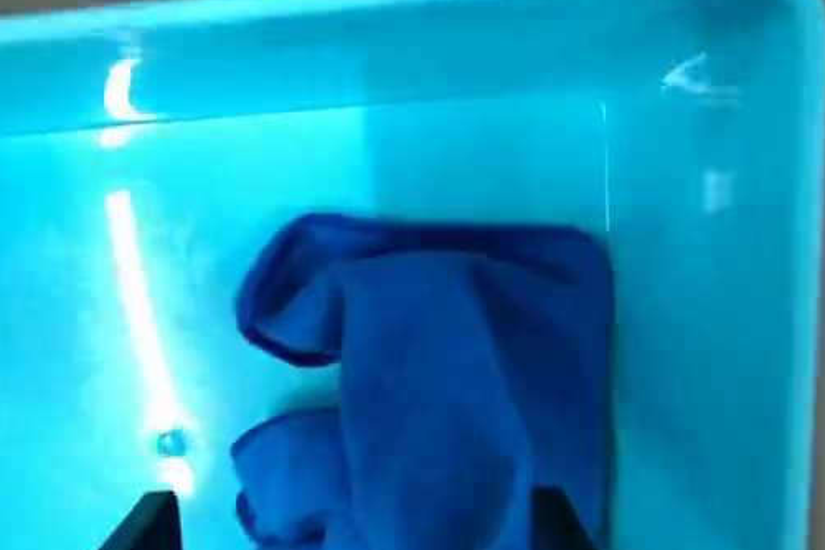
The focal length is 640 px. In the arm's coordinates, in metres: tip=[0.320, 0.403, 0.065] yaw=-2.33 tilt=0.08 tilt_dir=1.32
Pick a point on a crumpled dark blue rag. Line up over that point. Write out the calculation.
Crumpled dark blue rag: at (434, 421)
Where the gripper would land: (368, 469)
Error right in the picture ≈ 0.017 m
Error up in the picture ≈ 0.014 m
Picture right, in the arm's axes = (cos(yaw), sin(yaw)) = (cos(-2.33), sin(-2.33)) = (-0.688, -0.725)
Picture up, in the arm's axes = (-sin(yaw), cos(yaw)) = (0.725, -0.688)
Move = error right × picture right + error up × picture up = 0.017 × (-0.688, -0.725) + 0.014 × (0.725, -0.688) = (-0.002, -0.022) m
Goal = tip + move = (0.320, 0.403) + (-0.002, -0.022) = (0.318, 0.381) m
Distance to move = √((-0.002)² + (-0.022)²) = 0.022 m
Already lined up (within 0.02 m)? 0.022 ≥ 0.02, so no
